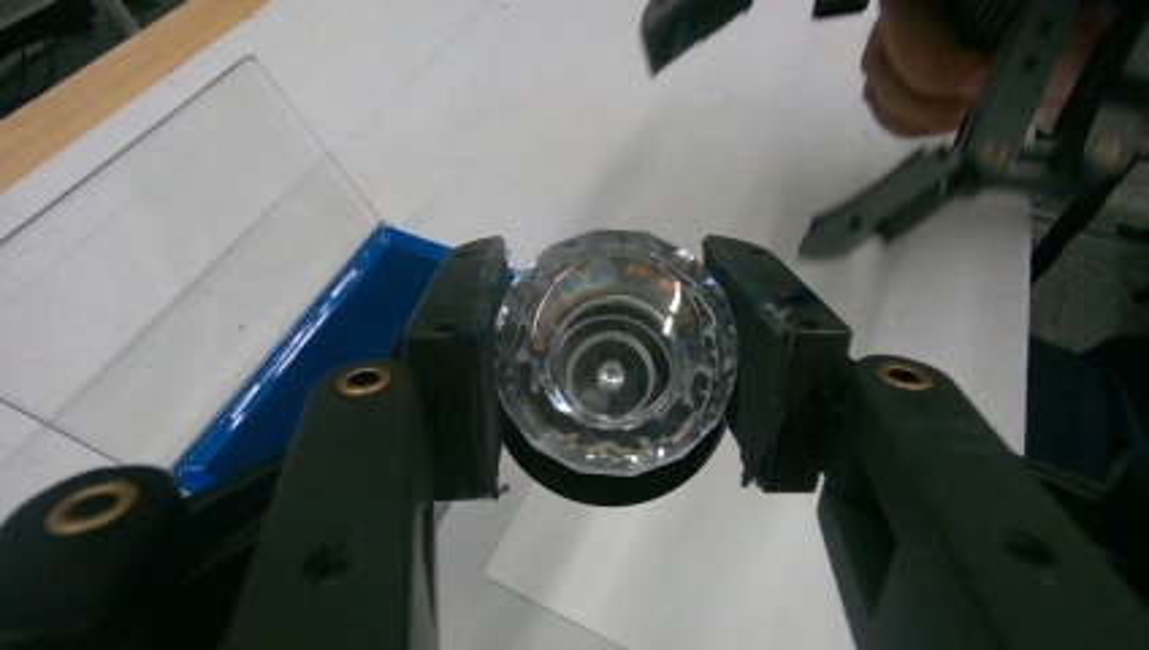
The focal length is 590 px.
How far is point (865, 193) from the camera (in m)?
0.15
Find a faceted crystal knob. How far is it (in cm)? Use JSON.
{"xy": [616, 339], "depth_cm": 9.4}
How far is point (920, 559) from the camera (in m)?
0.06
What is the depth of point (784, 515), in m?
0.21
